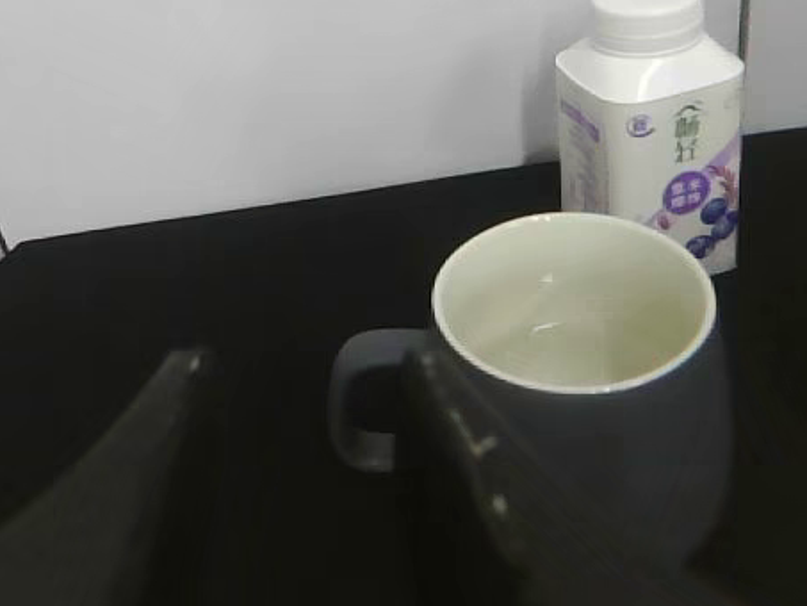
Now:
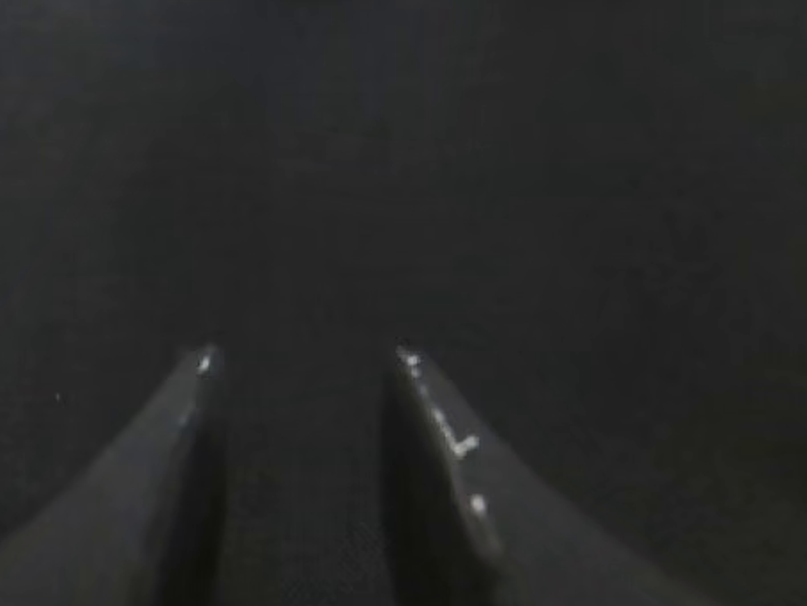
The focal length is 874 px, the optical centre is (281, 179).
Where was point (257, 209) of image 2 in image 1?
out of view
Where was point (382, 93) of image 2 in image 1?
out of view
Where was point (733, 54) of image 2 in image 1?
out of view
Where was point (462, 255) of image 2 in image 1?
out of view
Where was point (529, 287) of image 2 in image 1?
out of view
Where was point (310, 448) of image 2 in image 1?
out of view
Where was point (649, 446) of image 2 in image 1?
out of view
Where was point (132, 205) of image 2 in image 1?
out of view
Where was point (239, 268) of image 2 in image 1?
out of view
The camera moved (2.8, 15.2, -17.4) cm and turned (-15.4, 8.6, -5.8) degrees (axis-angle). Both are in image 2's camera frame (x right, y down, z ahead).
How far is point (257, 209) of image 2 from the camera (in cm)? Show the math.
Match in image 1: out of view, so can't triangulate
Depth ≈ 36.0 cm
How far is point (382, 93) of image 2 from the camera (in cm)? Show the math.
Match in image 1: out of view, so can't triangulate
Depth ≈ 40.7 cm
